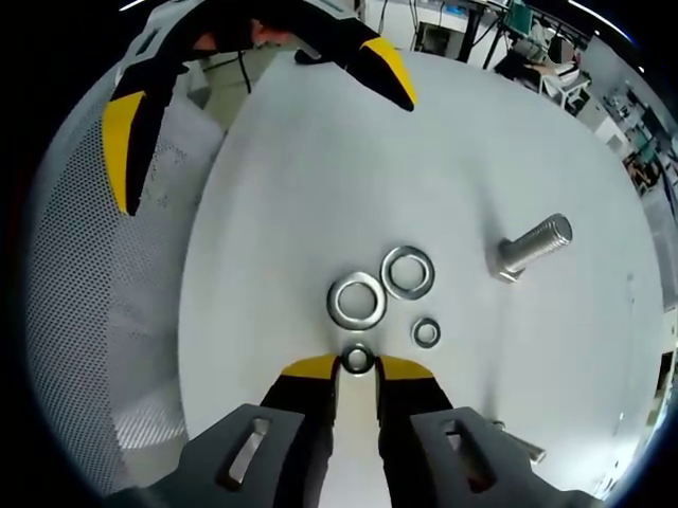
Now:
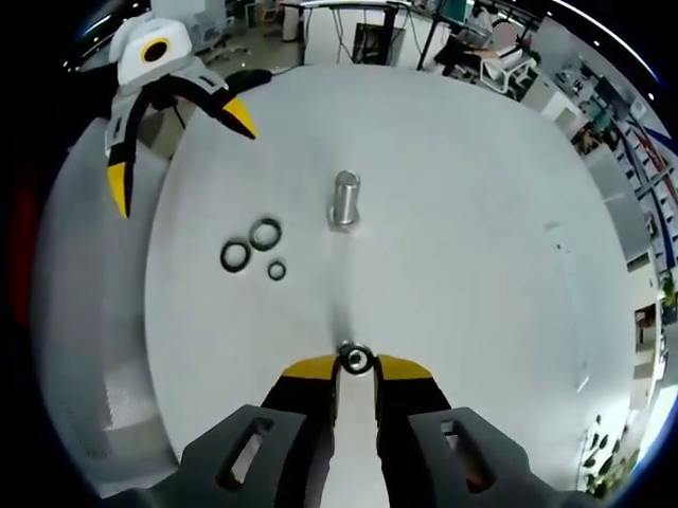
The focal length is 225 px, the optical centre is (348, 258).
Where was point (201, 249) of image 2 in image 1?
[285, 278]
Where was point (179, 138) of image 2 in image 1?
[241, 104]
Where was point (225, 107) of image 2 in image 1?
[366, 44]
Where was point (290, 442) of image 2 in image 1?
on the gripper
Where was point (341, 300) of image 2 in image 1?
[496, 373]
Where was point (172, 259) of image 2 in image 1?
[225, 285]
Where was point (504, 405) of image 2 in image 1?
[570, 457]
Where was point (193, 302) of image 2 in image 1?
[267, 366]
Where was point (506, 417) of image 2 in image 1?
out of view
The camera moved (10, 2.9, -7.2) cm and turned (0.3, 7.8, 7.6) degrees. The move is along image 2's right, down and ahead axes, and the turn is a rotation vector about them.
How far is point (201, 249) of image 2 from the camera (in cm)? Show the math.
Same point in image 1: (285, 278)
Lens distortion: too large to triangulate
Depth ~ 20.2 cm
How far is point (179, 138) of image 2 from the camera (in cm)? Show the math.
Same point in image 1: (241, 104)
Lens distortion: too large to triangulate
Depth ~ 25.7 cm
